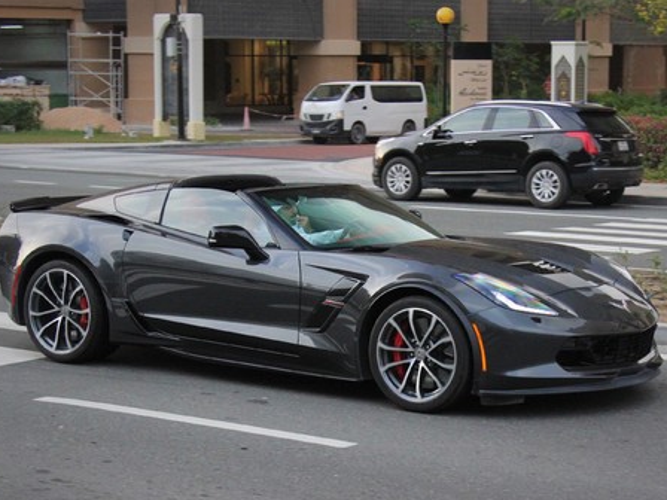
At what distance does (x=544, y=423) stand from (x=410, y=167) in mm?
15551

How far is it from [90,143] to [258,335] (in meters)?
31.8

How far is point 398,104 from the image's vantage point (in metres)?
44.0

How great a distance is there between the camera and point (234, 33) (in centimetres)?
5381

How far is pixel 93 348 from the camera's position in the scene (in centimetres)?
925

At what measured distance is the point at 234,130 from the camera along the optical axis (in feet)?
162

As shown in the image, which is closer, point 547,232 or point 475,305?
point 475,305

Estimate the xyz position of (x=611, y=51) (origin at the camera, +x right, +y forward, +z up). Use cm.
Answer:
(1268, 6208, 908)

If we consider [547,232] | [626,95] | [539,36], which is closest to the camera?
[547,232]

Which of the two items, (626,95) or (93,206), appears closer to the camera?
(93,206)

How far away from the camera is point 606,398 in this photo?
8.31 metres

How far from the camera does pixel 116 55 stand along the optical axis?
56.8 metres

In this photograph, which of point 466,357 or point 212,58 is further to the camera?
point 212,58

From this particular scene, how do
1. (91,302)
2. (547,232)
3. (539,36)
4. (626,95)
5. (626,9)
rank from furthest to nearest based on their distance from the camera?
1. (539,36)
2. (626,95)
3. (626,9)
4. (547,232)
5. (91,302)

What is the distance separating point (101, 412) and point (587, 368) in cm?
283

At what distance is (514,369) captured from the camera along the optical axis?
7.67 meters

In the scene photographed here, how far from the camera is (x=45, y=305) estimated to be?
9.49 m

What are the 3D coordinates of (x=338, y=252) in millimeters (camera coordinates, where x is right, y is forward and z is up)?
(32, 8434, -14)

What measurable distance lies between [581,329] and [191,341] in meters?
2.57

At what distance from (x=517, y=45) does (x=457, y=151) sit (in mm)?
36777

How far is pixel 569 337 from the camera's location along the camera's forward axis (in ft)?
25.2

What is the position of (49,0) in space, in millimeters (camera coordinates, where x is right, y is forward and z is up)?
(-11127, 54165, 9790)

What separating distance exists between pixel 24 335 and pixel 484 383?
4.26 metres
